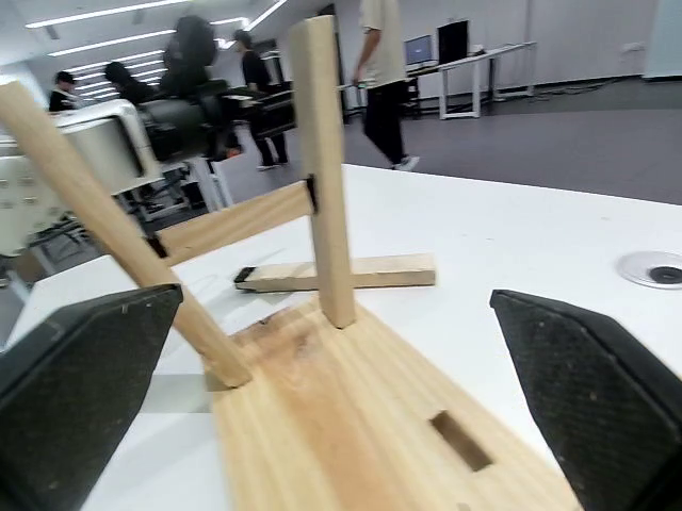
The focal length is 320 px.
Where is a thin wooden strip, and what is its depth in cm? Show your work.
Location: (211, 231)
Endpoints: (165, 248), (308, 195)
Size in the image = √((308 − 165)² + (248 − 195)²) = 153 px
Physical size ≈ 10.4 cm
Distance from the camera = focal length × physical size ÷ size in the image = 320 × 10.4 ÷ 153 = 21.8 cm
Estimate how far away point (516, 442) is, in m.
0.158
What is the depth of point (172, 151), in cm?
26.4
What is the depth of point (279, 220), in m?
0.240
